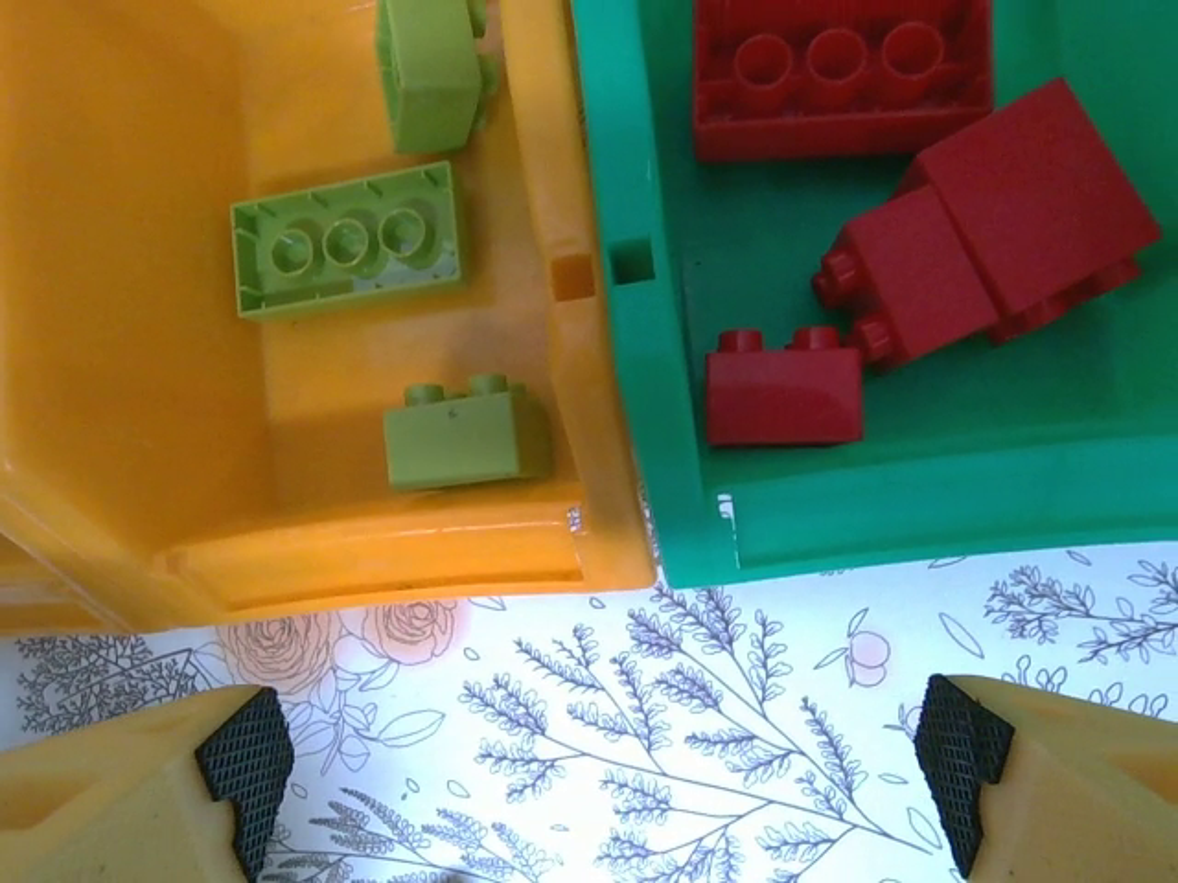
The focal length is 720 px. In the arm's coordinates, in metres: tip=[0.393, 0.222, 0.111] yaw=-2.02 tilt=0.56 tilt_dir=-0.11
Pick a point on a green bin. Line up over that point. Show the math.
Green bin: at (921, 499)
Where the gripper would land: (672, 608)
Error right in the picture: about 0.052 m
Error up in the picture: about 0.027 m
Picture right, in the arm's axes = (cos(yaw), sin(yaw)) = (cos(-2.02), sin(-2.02)) = (-0.434, -0.901)
Picture up, in the arm's axes = (-sin(yaw), cos(yaw)) = (0.901, -0.434)
Move = error right * picture right + error up * picture up = 0.052 * (-0.434, -0.901) + 0.027 * (0.901, -0.434) = (0.002, -0.059) m
Goal = tip + move = (0.393, 0.222) + (0.002, -0.059) = (0.395, 0.163) m
Distance to move = sqrt(0.002^2 + (-0.059)^2) = 0.059 m
Lined up already (within 0.02 m)? 0.059 >= 0.02, so no
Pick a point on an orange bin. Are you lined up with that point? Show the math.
Orange bin: at (111, 241)
Where the gripper would land: (672, 608)
Error right in the picture: about -0.117 m
Error up in the picture: about 0.087 m
Picture right, in the arm's axes = (cos(yaw), sin(yaw)) = (cos(-2.02), sin(-2.02)) = (-0.434, -0.901)
Picture up, in the arm's axes = (-sin(yaw), cos(yaw)) = (0.901, -0.434)
Move = error right * picture right + error up * picture up = -0.117 * (-0.434, -0.901) + 0.087 * (0.901, -0.434) = (0.129, 0.068) m
Goal = tip + move = (0.393, 0.222) + (0.129, 0.068) = (0.522, 0.290) m
Distance to move = sqrt(0.129^2 + 0.068^2) = 0.146 m
Lined up (within 0.02 m)? 0.146 >= 0.02, so no
